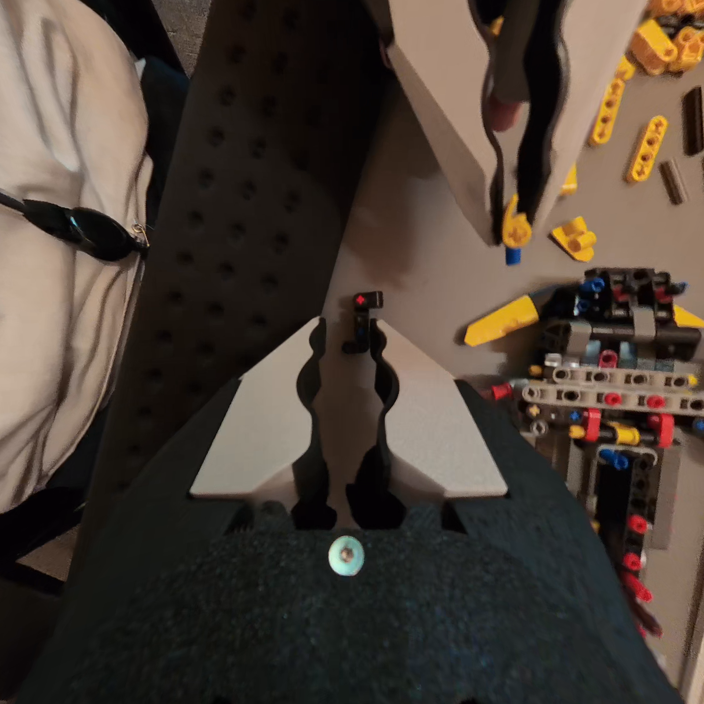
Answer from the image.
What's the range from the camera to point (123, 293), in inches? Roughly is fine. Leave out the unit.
8
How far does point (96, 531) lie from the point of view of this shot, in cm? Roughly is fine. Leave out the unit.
16
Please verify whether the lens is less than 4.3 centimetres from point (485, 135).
No.
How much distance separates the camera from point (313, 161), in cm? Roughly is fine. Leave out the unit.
15
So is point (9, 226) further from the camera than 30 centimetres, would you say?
No.
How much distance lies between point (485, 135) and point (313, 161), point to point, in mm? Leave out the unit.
94
